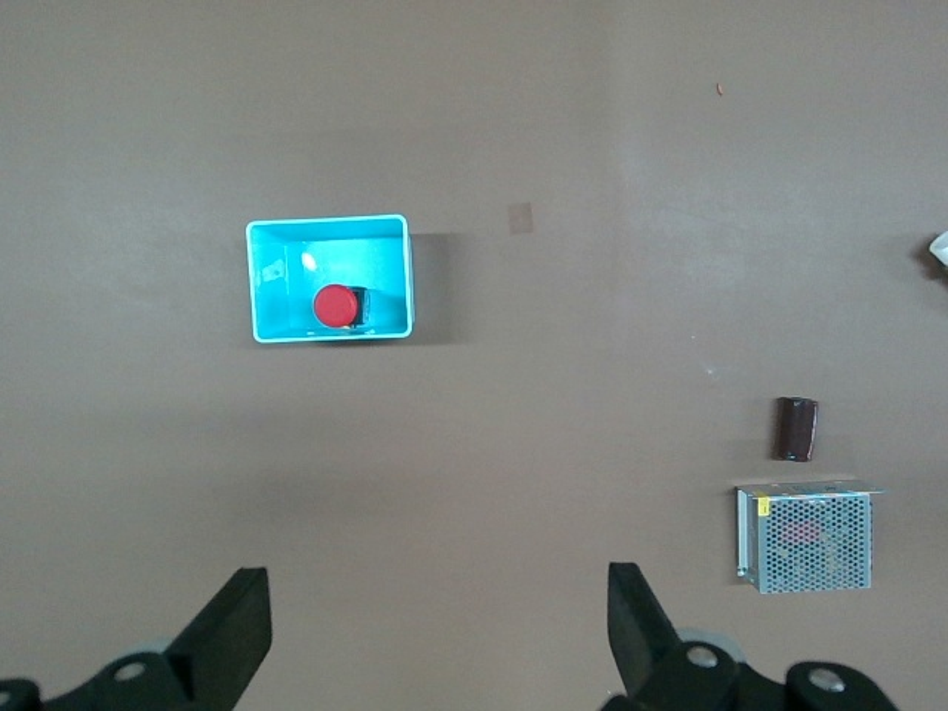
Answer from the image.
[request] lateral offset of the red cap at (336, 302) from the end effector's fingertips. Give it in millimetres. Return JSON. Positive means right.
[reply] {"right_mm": -115}
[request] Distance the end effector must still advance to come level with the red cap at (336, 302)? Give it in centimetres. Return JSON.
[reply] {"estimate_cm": 35.2}
